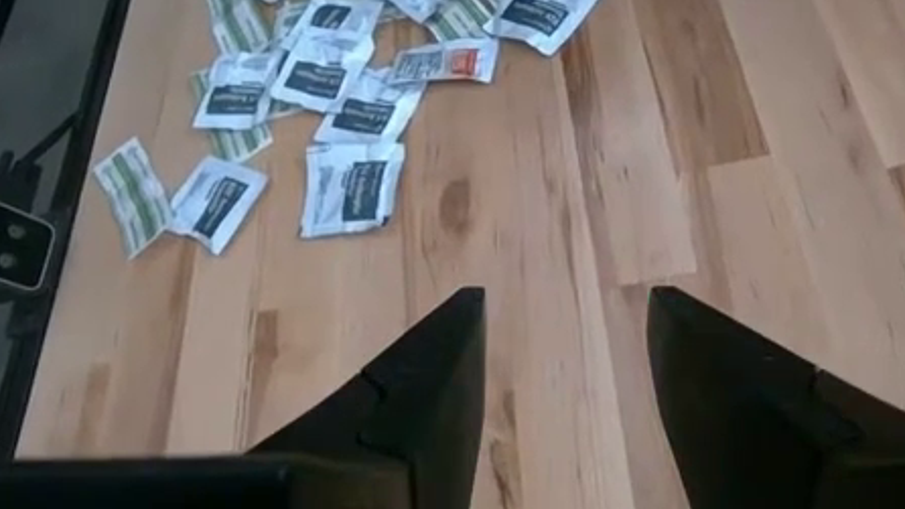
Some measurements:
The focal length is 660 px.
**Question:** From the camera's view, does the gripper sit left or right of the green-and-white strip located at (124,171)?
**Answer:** right

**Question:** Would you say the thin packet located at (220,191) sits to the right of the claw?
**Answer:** no

